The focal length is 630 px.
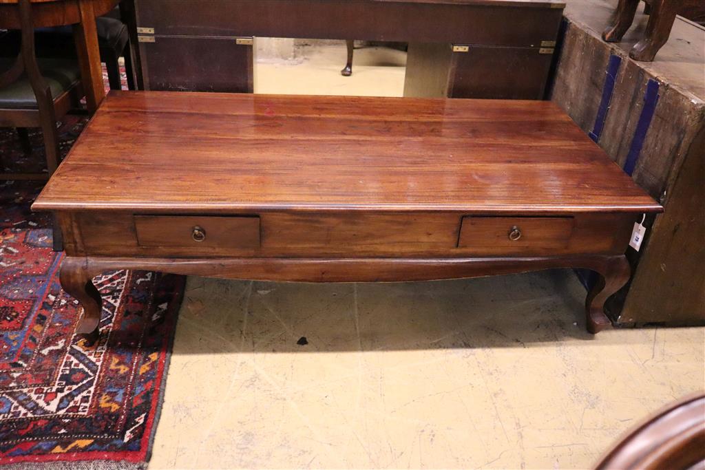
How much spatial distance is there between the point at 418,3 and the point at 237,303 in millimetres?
1109

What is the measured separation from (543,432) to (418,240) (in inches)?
21.2

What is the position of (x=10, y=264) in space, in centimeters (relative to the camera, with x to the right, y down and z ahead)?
(-105, 9, 192)

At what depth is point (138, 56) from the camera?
207 cm

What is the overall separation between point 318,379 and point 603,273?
0.79m

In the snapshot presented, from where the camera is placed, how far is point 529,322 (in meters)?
1.83

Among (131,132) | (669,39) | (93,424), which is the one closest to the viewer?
(93,424)

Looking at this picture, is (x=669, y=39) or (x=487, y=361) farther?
(x=669, y=39)

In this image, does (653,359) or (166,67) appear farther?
(166,67)

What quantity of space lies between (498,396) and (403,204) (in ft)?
1.82

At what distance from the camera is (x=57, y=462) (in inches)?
52.1

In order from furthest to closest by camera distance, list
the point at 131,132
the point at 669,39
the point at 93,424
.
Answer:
1. the point at 669,39
2. the point at 131,132
3. the point at 93,424

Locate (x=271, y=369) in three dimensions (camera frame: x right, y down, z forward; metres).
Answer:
(-0.21, 0.34, 1.61)

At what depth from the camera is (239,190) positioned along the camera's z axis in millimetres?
1434

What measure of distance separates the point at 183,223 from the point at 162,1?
2.94 ft

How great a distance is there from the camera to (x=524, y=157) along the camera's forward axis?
5.51 feet

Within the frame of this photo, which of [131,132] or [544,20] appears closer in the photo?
[131,132]

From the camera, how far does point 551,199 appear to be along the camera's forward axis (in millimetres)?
1497

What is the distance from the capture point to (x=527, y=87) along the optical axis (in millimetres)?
2215

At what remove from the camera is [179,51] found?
6.68ft

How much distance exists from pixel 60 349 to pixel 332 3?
1.30 metres

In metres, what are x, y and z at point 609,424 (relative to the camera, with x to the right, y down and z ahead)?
(0.62, 0.46, 1.51)

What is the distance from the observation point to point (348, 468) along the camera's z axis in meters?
1.36
